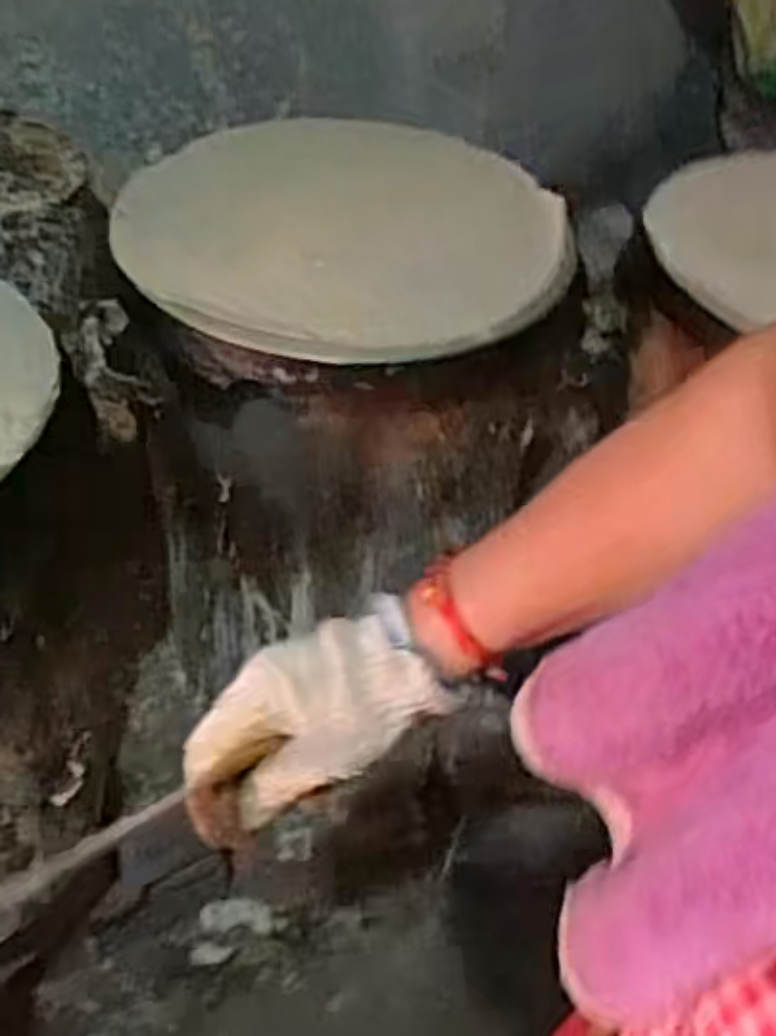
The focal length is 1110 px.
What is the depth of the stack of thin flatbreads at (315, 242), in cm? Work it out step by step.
Opposite edges: (109, 242), (574, 242)
Actual span ≈ 39.5 cm
Apparent span = 574 - 109 = 465 px
Distance = focal length × actual span / apparent span = 1110 × 39.5 / 465 = 94.3 cm
